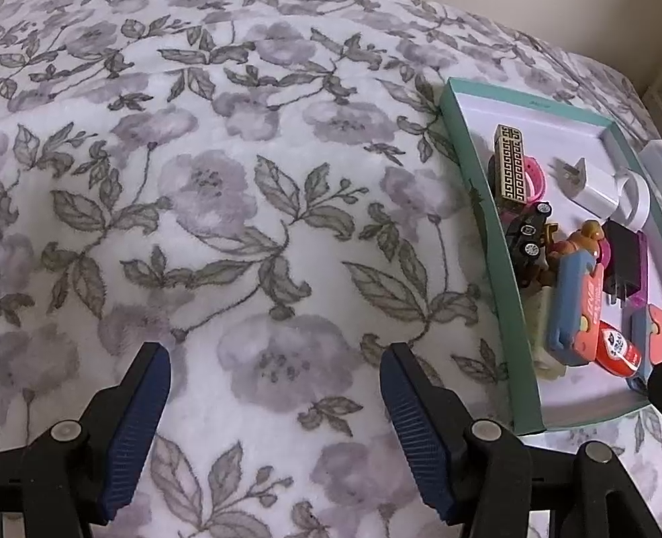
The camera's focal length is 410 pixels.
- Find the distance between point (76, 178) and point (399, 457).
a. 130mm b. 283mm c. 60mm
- b.
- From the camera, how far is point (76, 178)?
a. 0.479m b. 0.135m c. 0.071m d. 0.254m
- d.
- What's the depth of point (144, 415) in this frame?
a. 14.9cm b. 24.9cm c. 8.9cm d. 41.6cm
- c.
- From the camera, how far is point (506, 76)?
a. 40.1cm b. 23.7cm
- a.
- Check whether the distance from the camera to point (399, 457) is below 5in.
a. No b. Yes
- a.
